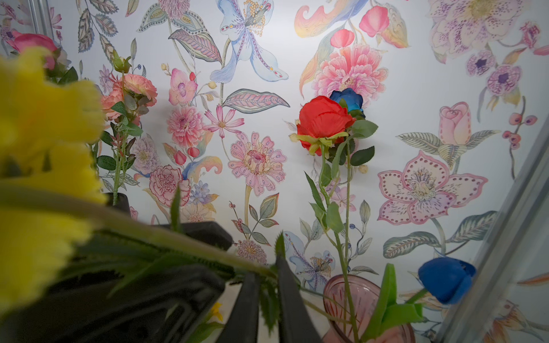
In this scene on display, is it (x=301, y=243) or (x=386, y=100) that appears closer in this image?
(x=386, y=100)

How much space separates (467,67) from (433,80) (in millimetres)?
48

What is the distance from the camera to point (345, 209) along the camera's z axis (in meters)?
0.434

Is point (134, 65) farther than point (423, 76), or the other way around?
point (134, 65)

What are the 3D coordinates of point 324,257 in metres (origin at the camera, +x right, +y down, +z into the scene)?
(0.140, 0.215, 0.476)

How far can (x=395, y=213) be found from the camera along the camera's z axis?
402 mm

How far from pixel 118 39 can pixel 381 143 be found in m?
0.710

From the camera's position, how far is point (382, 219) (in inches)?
16.29

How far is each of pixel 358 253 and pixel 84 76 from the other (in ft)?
3.007

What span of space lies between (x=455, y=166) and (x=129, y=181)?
85.6 cm

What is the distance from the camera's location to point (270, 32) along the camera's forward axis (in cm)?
40.1

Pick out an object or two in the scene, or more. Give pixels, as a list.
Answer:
- pink glass vase [367,292]

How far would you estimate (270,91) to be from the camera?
42.8 centimetres

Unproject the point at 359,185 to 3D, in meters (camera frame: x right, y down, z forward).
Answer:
(0.197, 0.042, 0.413)

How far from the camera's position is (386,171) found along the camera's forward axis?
391 millimetres

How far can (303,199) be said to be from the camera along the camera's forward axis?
0.460 metres

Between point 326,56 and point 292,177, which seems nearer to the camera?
point 326,56

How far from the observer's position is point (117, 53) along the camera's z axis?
0.536 meters
